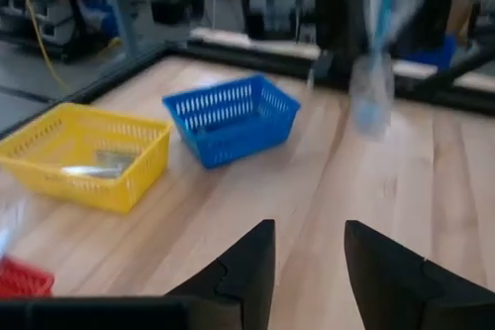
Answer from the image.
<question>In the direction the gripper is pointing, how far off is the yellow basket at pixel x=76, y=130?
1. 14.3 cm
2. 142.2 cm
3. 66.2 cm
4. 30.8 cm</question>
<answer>4</answer>
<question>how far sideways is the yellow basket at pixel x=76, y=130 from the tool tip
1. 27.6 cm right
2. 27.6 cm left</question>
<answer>2</answer>
